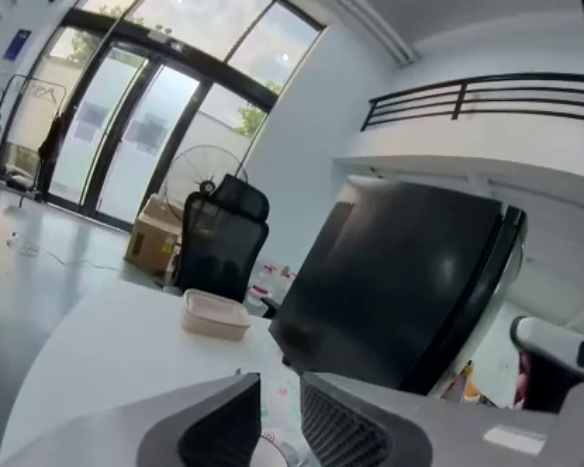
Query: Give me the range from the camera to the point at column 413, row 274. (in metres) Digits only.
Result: 0.318
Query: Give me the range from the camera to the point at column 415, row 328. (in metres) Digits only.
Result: 0.278
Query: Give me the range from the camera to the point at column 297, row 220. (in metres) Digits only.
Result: 3.233
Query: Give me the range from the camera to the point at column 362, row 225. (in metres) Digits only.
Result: 0.437
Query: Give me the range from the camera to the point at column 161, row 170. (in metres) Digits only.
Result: 2.593
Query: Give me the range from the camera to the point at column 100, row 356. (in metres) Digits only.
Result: 0.216
